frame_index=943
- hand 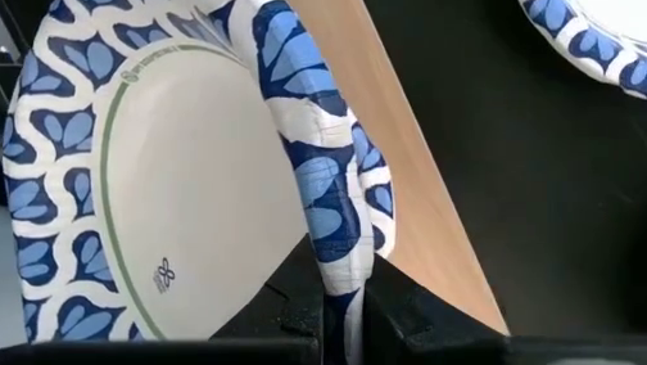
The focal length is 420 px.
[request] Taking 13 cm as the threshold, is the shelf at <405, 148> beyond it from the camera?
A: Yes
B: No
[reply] A
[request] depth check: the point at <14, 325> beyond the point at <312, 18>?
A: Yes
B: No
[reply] A
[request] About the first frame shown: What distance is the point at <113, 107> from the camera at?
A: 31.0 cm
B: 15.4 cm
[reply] B
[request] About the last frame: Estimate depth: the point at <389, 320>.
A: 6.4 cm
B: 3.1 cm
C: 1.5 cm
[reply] A
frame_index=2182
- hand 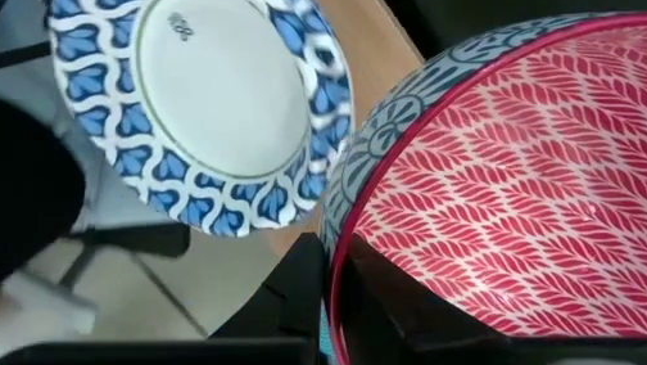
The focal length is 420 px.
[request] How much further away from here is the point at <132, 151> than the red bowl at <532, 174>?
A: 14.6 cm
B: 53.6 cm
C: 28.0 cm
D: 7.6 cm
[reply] A
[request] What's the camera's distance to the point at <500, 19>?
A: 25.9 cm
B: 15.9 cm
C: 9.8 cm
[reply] A
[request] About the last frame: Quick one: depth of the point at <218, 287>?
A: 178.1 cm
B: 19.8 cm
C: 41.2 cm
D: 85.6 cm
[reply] A
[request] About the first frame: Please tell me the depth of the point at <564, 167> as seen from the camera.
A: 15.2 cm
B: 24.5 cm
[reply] B
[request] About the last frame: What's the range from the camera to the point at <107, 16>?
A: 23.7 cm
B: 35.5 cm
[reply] A
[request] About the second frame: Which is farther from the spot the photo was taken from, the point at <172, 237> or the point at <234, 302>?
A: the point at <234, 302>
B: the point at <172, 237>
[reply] A
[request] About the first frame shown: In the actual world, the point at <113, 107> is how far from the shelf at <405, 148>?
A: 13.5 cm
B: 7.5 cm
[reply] A
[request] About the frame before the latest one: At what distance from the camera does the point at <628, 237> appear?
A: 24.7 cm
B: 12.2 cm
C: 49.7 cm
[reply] A
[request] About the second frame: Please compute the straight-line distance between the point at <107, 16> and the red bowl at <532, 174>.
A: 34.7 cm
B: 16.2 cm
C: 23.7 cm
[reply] C
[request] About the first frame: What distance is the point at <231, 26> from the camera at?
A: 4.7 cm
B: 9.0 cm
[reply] B
